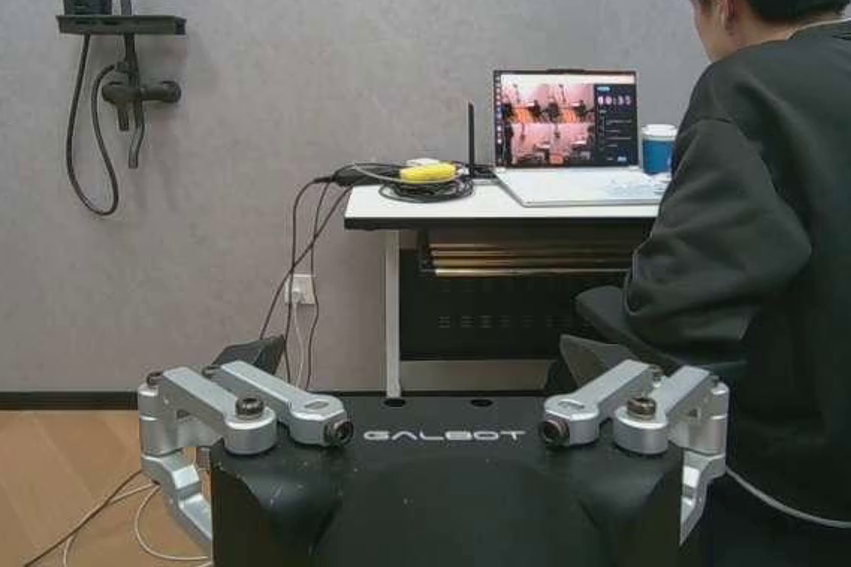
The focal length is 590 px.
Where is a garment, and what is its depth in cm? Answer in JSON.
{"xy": [756, 274], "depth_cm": 58.6}
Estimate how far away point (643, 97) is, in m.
1.518
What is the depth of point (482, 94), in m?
1.513
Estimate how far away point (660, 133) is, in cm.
136.5
